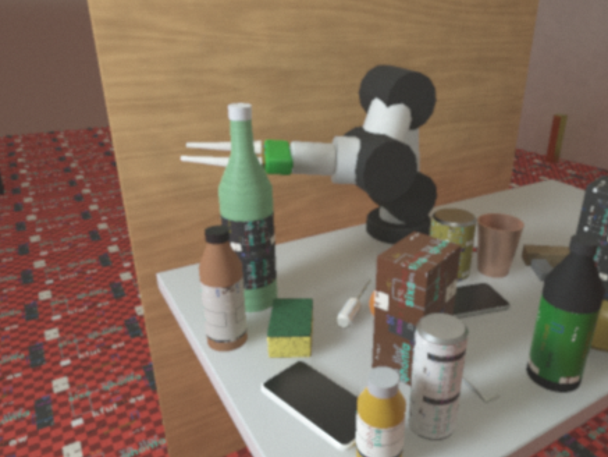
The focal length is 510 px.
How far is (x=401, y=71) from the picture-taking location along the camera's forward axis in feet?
2.84

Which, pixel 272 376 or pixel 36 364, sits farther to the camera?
pixel 36 364

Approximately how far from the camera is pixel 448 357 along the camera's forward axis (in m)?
0.49

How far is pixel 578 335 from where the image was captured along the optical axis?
1.837 ft

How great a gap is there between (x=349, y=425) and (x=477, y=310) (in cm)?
30.5

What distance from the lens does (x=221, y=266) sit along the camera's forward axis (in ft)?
2.13

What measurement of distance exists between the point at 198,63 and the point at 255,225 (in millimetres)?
390

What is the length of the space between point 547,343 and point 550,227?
0.53 m

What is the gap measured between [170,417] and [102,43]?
2.644ft

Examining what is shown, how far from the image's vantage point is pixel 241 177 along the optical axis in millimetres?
705

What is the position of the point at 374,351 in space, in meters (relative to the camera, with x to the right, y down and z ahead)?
(0.090, 0.156, 0.639)

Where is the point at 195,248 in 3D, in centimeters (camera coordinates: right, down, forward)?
(-22.2, 4.2, 108.0)

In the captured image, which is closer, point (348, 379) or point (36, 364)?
point (348, 379)

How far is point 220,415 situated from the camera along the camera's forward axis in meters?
1.27

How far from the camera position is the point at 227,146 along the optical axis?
85.8 centimetres

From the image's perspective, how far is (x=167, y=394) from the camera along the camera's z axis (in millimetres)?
1179
